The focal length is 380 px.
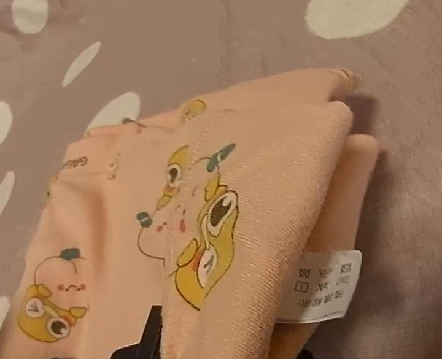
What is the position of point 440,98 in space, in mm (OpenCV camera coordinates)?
(83, -33, 125)

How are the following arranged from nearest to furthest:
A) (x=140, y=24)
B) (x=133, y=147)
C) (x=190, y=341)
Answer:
(x=190, y=341), (x=133, y=147), (x=140, y=24)

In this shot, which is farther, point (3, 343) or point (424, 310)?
point (3, 343)

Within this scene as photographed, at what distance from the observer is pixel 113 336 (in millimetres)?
133

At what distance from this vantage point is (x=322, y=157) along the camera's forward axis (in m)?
0.094

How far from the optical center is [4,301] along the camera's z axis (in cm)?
25.1

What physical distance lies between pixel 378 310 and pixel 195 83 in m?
0.181

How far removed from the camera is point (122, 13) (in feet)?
1.329

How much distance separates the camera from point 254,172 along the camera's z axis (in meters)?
0.102

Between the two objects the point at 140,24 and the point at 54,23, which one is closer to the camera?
the point at 140,24

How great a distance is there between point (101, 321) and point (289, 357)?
92 millimetres

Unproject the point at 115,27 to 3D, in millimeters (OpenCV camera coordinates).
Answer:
(-119, -176, 400)

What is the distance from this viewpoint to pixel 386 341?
0.095 metres

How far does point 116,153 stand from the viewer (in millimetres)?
192

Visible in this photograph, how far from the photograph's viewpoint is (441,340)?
0.085 m

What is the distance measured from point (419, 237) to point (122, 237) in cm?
11.5

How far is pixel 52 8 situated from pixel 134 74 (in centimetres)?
28.3
